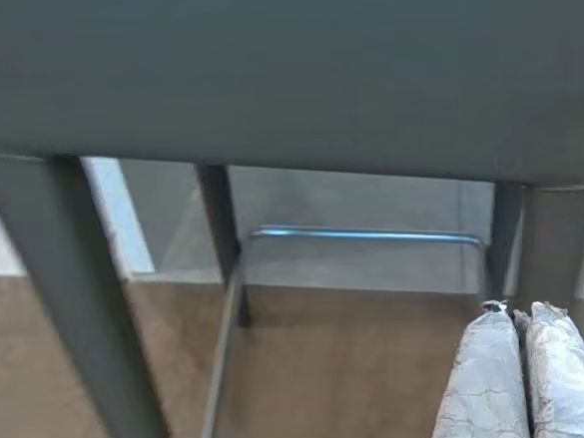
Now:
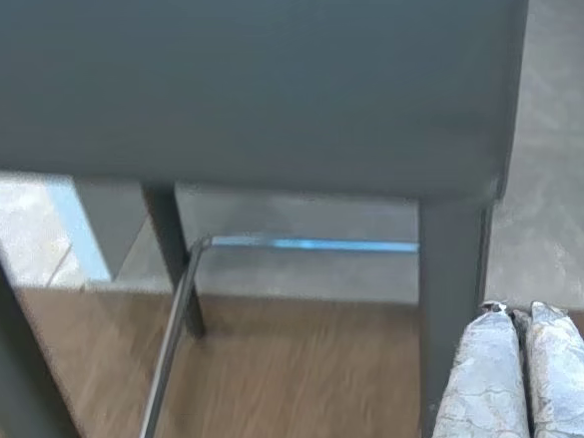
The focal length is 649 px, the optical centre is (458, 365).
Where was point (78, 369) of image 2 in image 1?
hidden
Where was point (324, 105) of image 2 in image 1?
[469, 91]
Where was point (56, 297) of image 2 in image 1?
hidden
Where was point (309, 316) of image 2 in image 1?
[352, 306]
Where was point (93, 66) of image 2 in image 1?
[254, 53]
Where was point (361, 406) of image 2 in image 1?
[409, 394]
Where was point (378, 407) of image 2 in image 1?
[426, 395]
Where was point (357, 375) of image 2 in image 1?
[403, 364]
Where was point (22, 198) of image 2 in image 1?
hidden
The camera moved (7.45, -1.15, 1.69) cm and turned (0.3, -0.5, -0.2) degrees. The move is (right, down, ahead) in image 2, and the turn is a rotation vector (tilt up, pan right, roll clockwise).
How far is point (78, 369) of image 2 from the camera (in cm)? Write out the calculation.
Same point in image 1: hidden, so can't triangulate
Estimated depth ≈ 93.0 cm
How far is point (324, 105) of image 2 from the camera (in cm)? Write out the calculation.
Same point in image 1: (469, 91)
Lens distortion: small
Without the rotation = (469, 91) rotated by (-0.3, 0.5, 0.2) degrees = (476, 95)
Shift in x = 476 − 324 = 152 px
Pixels from centre = 476 − 458 = 18 px
Depth = (focal length × move right − pixels from centre × move ahead) ÷ shift = (649 × 7.45 − 18 × 1.69) ÷ 152 = (4835.05 − 30.42) ÷ 152 = 4804.63 ÷ 152 = 31.6 cm
